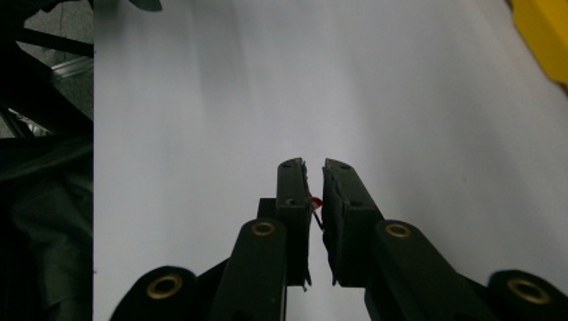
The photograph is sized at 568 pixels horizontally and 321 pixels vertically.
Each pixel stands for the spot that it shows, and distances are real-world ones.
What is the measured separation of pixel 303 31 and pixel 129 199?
0.191 m

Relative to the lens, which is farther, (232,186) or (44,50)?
(44,50)

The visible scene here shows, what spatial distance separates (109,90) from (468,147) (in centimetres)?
28.6

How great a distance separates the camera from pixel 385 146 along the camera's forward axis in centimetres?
19.4

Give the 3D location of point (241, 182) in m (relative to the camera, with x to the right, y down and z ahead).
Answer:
(-0.030, 0.016, 0.206)

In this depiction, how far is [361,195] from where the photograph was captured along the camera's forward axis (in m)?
0.079

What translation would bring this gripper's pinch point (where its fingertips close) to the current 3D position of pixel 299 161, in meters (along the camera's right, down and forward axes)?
(-0.003, -0.006, 0.001)

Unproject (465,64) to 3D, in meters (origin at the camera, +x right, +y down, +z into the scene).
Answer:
(0.126, -0.066, 0.201)

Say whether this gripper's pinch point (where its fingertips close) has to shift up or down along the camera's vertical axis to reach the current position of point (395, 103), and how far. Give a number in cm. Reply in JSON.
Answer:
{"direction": "up", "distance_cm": 4.6}

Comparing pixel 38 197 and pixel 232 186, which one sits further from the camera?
pixel 38 197

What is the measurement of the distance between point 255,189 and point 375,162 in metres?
0.083

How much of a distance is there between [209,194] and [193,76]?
0.105 m

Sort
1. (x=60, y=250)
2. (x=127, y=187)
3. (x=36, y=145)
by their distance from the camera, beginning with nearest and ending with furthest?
(x=127, y=187) → (x=60, y=250) → (x=36, y=145)

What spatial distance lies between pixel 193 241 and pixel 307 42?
17.5 centimetres

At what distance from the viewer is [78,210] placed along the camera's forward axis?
0.311m

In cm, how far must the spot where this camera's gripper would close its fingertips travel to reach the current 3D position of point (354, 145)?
9.6

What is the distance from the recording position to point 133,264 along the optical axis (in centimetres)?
20.2

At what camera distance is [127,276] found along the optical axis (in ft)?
0.656

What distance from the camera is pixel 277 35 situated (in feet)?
0.799

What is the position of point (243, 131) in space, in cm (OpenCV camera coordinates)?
(-3.1, -2.1, 21.9)

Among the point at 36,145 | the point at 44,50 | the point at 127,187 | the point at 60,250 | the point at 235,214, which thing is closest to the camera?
the point at 235,214

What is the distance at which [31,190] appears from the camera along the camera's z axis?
30.5 centimetres

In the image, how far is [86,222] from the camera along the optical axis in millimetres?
309

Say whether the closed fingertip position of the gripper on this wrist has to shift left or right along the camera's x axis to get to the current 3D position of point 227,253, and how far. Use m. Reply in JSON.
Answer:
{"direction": "left", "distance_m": 0.046}

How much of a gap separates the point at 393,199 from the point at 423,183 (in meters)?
0.022

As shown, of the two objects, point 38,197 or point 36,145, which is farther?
point 36,145

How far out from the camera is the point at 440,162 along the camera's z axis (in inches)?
7.21
